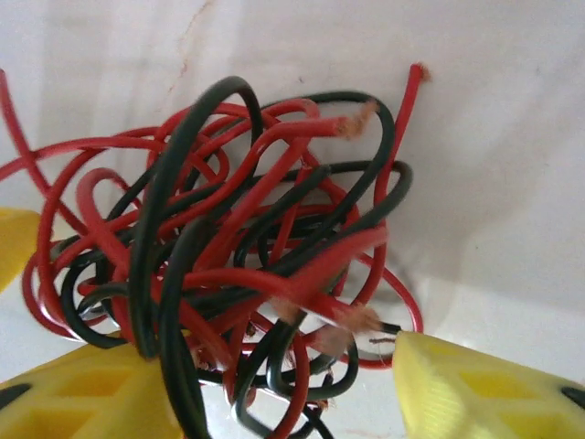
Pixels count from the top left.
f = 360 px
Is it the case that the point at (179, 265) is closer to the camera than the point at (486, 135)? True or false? True.
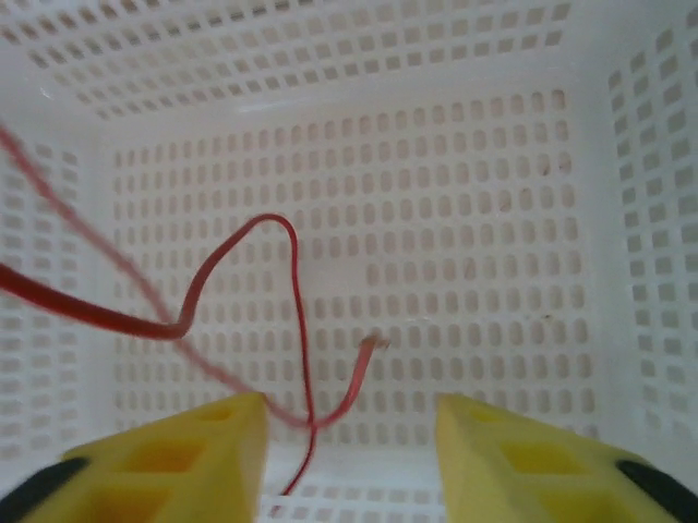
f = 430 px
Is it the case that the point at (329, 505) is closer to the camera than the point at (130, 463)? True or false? False.
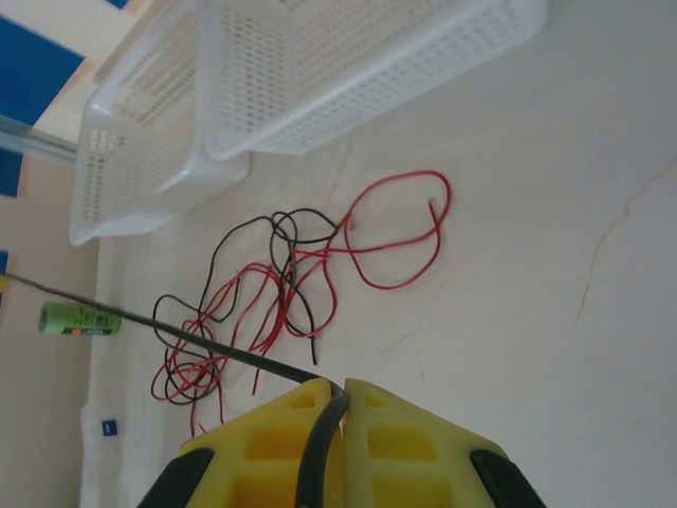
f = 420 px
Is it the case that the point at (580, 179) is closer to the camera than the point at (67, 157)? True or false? True.
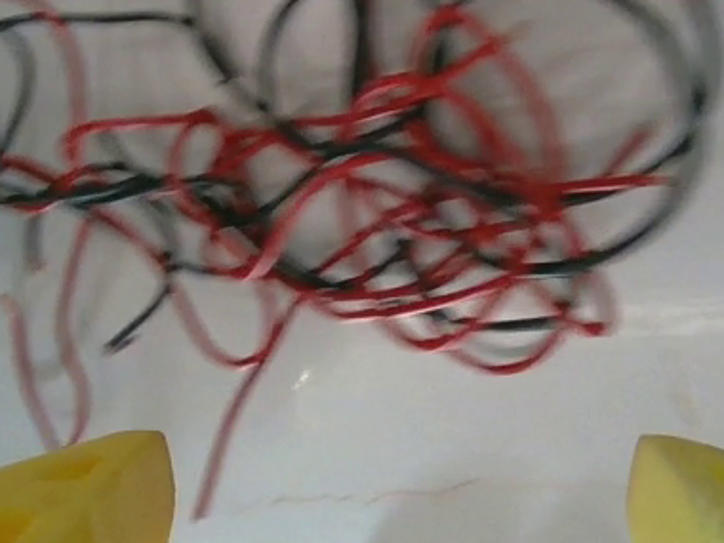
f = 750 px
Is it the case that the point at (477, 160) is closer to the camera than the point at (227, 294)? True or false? True.
